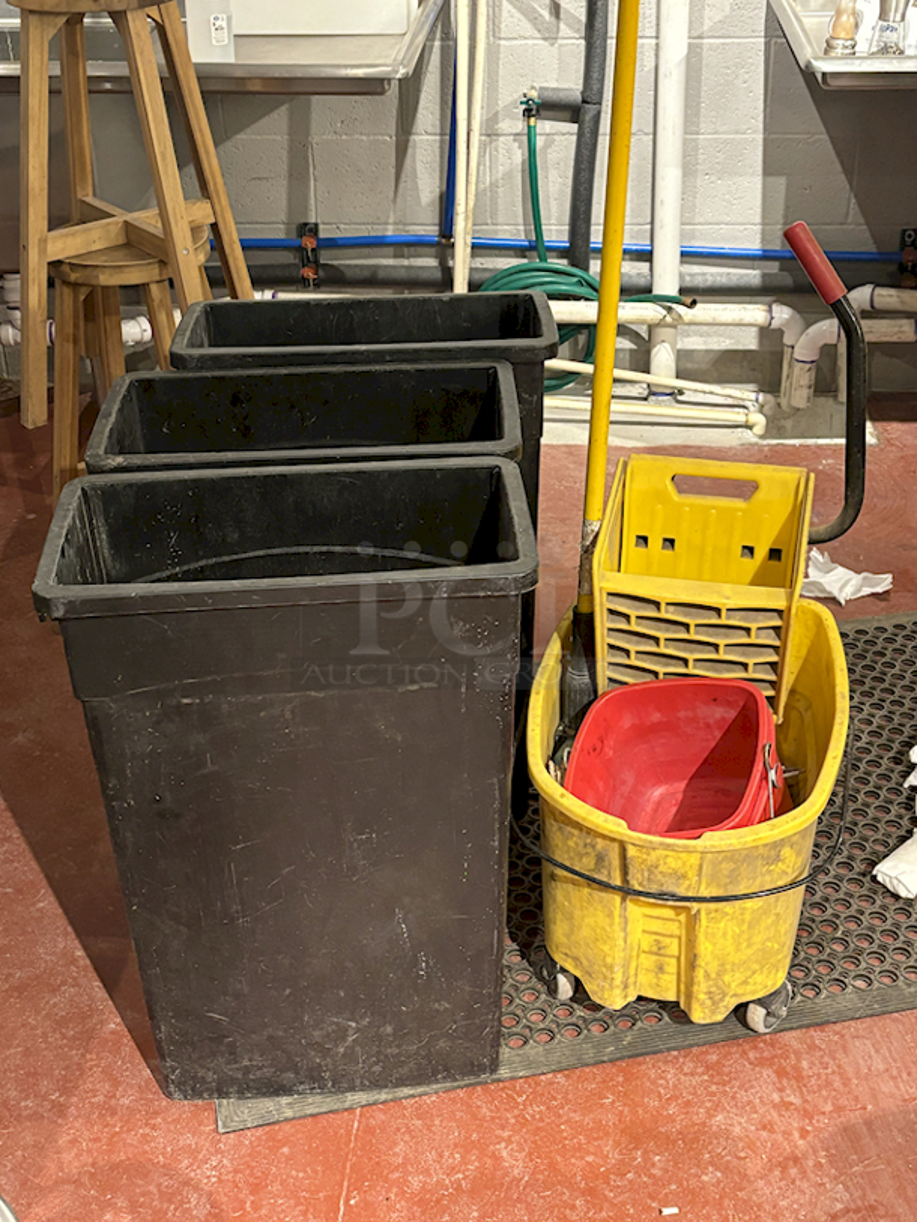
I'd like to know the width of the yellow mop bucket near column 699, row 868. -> ~1.3 feet
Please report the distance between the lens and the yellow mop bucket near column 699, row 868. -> ~6.8 feet
